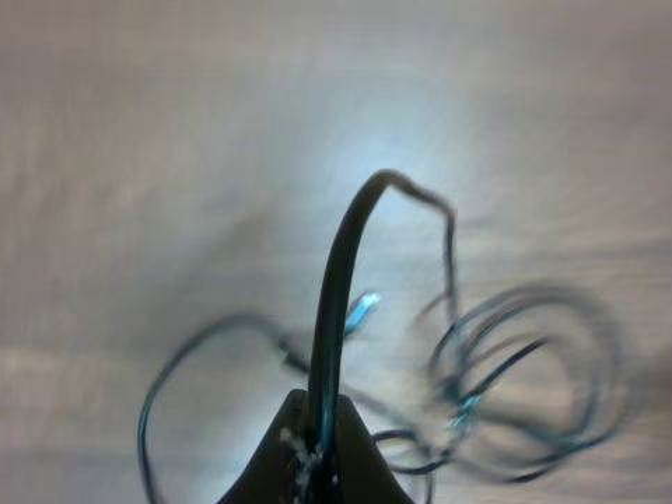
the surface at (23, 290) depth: 31.1 centimeters.
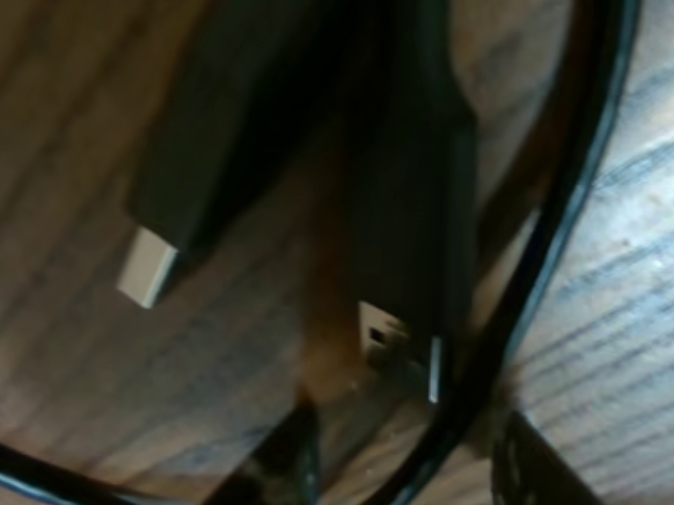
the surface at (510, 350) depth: 8.2 centimeters.
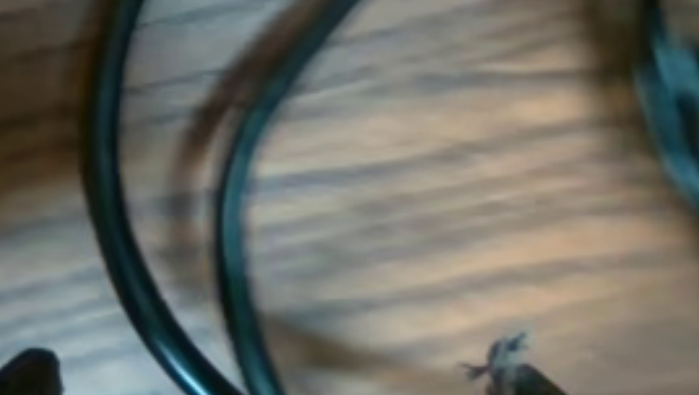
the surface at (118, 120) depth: 11.7 centimeters.
